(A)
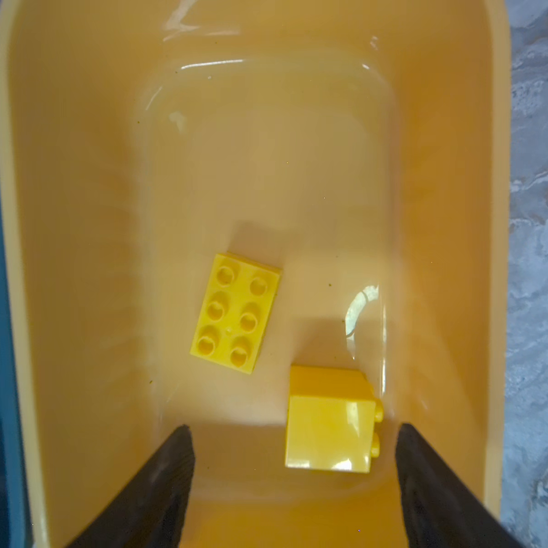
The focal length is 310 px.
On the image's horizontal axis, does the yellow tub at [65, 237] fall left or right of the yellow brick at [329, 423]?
left
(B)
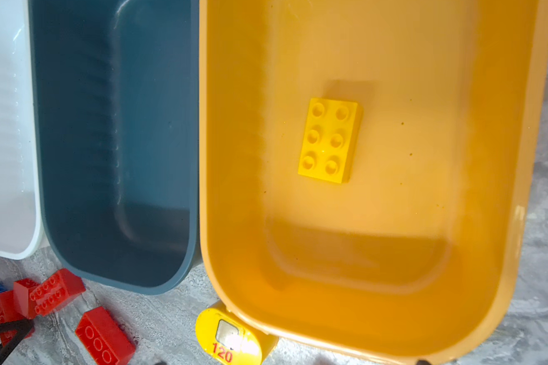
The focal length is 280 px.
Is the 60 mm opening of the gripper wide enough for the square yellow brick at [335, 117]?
yes
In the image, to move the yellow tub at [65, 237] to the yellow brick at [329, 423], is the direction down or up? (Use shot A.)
down
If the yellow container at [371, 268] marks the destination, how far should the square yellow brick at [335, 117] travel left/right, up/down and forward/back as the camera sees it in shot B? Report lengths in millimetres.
30 mm to the right, then 93 mm down, then 24 mm forward
